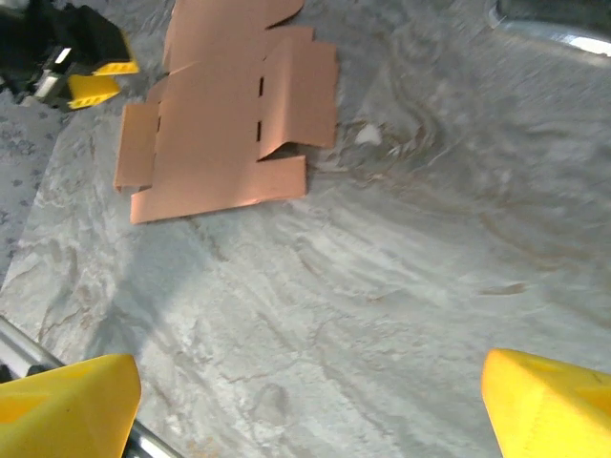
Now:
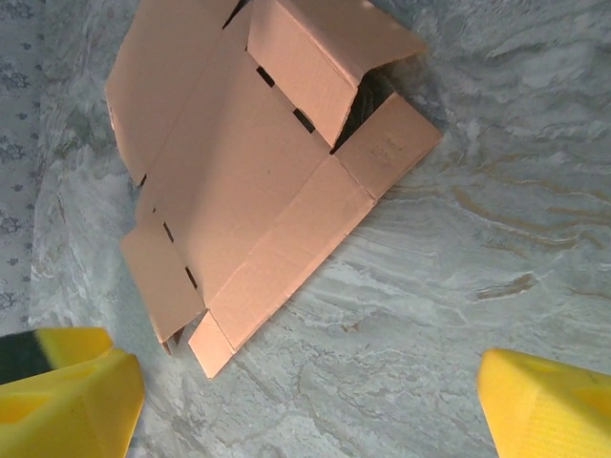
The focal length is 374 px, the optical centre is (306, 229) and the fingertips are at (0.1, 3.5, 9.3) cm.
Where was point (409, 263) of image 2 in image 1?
[433, 260]
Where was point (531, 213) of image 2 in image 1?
[533, 242]
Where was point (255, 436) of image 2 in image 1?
[262, 376]
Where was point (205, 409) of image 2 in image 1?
[214, 349]
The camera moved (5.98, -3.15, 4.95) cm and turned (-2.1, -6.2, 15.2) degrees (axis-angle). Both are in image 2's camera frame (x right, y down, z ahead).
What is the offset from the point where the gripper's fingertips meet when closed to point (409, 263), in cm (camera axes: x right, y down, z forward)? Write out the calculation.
In image 1: (433, 260)
Lens distortion: small
With the camera's turn undone = (433, 260) rotated by (2.1, 6.2, -15.2) degrees = (482, 206)
Shift in x = 482 - 409 = 73 px
Pixels from centre = 482 - 306 = 176 px
Depth = (focal length * move right - pixels from centre * move ahead) / shift = (374 * 5.98 - 176 * 4.95) / 73 = (2236.52 - 871.2) / 73 = 1365.32 / 73 = 18.7 cm
Right of the camera = (x - centre x) * depth / focal length = (409 - 306) * 18.7 / 374 = 5.1 cm
Down from the camera = (y - centre y) * depth / focal length = (263 - 229) * 18.7 / 374 = 1.7 cm
From the fingertips = (right, down, depth) - fingertips = (5.1, 1.7, 18.7) - (0.1, 3.5, 9.3) = (5.0, -1.8, 9.4) cm
Is that point where the fingertips would close? no
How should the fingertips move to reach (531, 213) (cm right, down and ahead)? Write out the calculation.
In image 1: (533, 242)
Lens distortion: small
With the camera's turn undone = (533, 242) rotated by (2.1, 6.2, -15.2) degrees = (586, 159)
Shift in x = 586 - 531 = 55 px
Pixels from centre = 586 - 306 = 280 px
Depth = (focal length * move right - pixels from centre * move ahead) / shift = (374 * 5.98 - 280 * 4.95) / 55 = (2236.52 - 1386) / 55 = 850.52 / 55 = 15.5 cm
Right of the camera = (x - centre x) * depth / focal length = (531 - 306) * 15.5 / 374 = 9.3 cm
Down from the camera = (y - centre y) * depth / focal length = (213 - 229) * 15.5 / 374 = -0.7 cm
From the fingertips = (right, down, depth) - fingertips = (9.3, -0.7, 15.5) - (0.1, 3.5, 9.3) = (9.2, -4.2, 6.2) cm
Is that point where the fingertips would close? no
